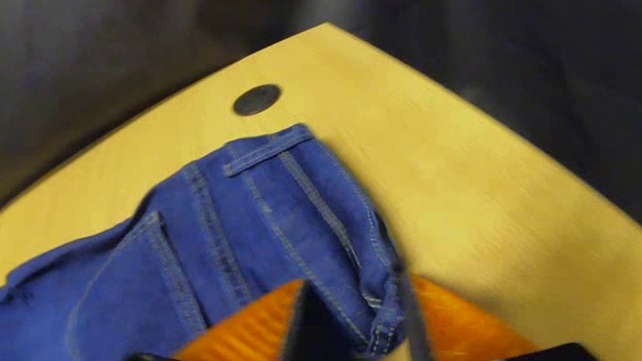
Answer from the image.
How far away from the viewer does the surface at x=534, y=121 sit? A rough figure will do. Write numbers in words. Five hundred thirty millimetres
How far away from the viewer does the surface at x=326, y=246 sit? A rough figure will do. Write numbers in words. One hundred sixty-two millimetres
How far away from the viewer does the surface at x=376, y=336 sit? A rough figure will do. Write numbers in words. One hundred twenty-four millimetres
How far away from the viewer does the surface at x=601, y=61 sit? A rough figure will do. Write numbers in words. Three hundred fifty millimetres
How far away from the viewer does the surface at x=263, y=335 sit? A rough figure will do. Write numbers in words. Ninety-six millimetres
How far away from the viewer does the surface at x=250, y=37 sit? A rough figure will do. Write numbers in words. Four hundred thirty-five millimetres
